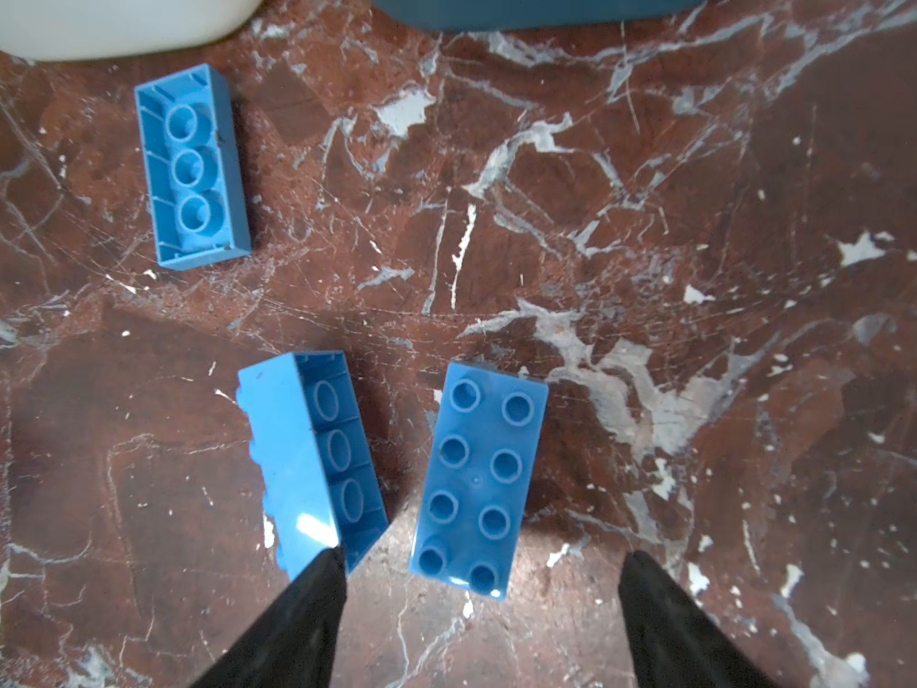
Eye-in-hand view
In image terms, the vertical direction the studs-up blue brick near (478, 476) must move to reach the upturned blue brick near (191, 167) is up.
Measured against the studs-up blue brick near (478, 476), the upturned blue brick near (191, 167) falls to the left in the image.
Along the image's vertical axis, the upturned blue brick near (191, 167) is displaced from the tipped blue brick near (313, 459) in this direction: up.
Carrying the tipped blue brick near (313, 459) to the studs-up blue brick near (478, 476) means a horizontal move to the right in the frame.
